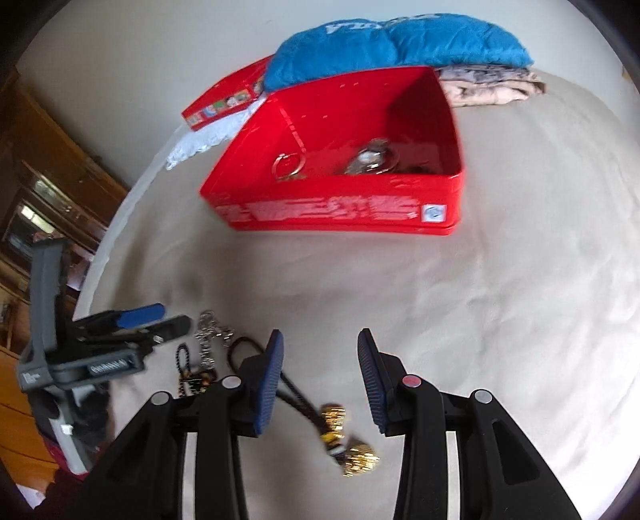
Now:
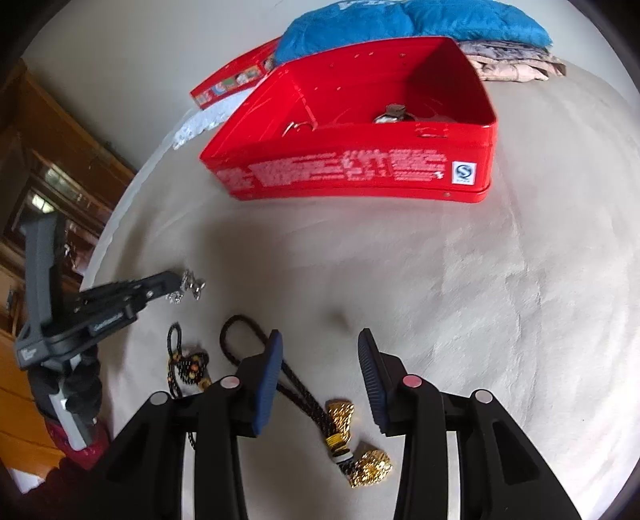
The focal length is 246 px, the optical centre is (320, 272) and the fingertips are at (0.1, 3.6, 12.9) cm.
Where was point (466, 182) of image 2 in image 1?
[436, 220]
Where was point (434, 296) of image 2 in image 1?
[406, 318]
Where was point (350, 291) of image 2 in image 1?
[337, 315]
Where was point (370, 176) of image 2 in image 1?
[353, 216]
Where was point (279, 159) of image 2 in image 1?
[273, 200]
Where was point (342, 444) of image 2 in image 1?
[335, 440]
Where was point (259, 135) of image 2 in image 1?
[252, 165]
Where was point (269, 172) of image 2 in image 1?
[264, 210]
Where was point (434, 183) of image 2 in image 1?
[408, 221]
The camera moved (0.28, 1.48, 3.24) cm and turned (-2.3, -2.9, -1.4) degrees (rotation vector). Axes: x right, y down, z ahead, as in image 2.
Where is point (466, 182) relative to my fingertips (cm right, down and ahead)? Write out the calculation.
Same point in image 1: (436, 220)
Lens distortion: too large to triangulate
Depth by eye ≈ 13.5 cm
Right of the camera ≈ 9.7 cm
Down from the camera ≈ -6.0 cm
From the fingertips = (right, down, depth) − fingertips = (9.7, -6.0, 13.5) − (0.1, 3.6, 12.9) = (9.6, -9.6, 0.6) cm
Is that point where the fingertips would close? no
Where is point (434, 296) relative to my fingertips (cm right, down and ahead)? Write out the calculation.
Same point in image 1: (406, 318)
Lens distortion: too large to triangulate
Depth by eye ≈ 13.6 cm
Right of the camera ≈ 6.8 cm
Down from the camera ≈ 1.4 cm
From the fingertips = (right, down, depth) − fingertips = (6.8, 1.4, 13.6) − (0.1, 3.6, 12.9) = (6.7, -2.2, 0.7) cm
Is that point where the fingertips would close? no
